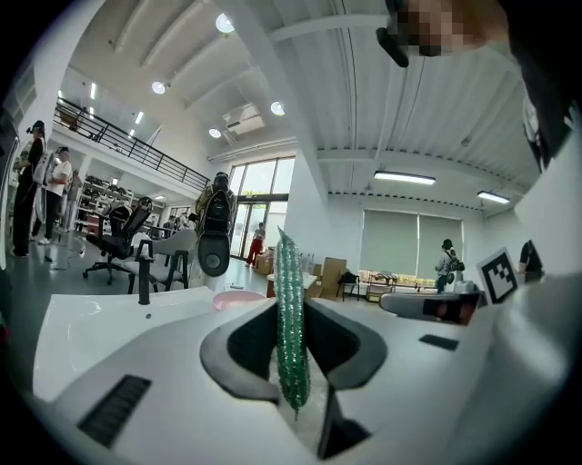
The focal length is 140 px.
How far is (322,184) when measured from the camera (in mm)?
3086

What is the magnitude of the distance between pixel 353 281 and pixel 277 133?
5.810 metres

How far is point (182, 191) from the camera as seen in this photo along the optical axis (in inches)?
195.37

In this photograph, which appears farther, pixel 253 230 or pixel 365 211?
pixel 253 230

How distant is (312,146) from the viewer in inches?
76.36

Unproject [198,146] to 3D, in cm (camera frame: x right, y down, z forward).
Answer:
(-423.2, -390.7, 510.7)

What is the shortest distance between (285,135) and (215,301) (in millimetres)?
5632

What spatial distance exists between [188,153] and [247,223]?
4.262 meters

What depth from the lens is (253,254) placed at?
459.4cm

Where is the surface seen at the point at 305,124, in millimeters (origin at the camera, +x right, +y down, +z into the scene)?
(204, -1394, 1540)

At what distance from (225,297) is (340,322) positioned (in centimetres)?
65.9

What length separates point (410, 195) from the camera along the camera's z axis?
3.075 metres

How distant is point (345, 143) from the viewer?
6.502 ft

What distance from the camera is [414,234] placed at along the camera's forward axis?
10.468 ft

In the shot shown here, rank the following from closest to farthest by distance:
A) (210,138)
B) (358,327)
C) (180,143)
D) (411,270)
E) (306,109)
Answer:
1. (358,327)
2. (306,109)
3. (411,270)
4. (180,143)
5. (210,138)

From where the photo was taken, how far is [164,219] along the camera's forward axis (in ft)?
20.986

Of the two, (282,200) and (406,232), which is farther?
(282,200)

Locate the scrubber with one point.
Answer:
(292, 326)

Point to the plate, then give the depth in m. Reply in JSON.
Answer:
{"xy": [239, 299], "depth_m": 0.609}
